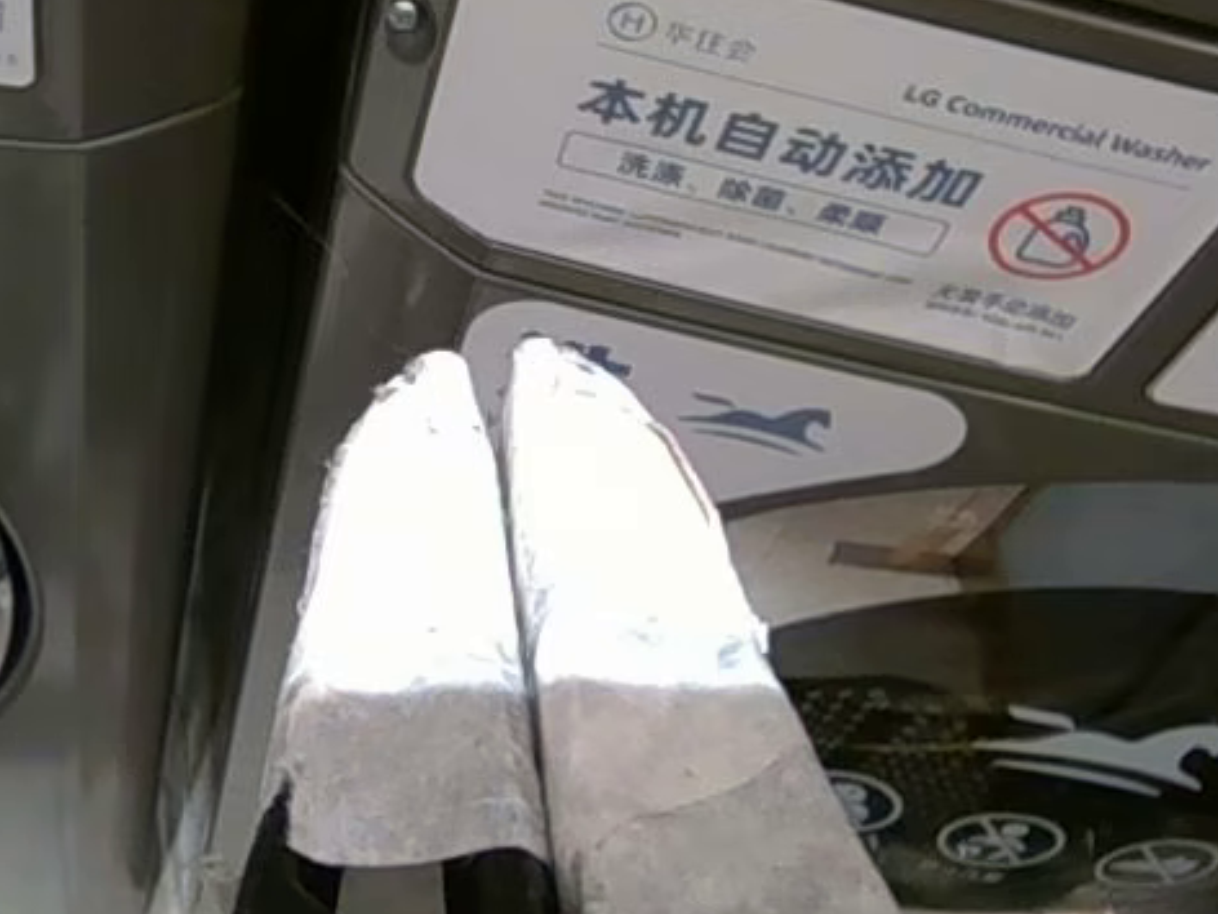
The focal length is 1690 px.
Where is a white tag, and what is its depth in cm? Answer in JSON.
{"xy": [744, 140], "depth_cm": 40.4}
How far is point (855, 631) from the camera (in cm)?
60.1
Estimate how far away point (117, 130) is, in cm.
46.7
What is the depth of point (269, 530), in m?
0.657
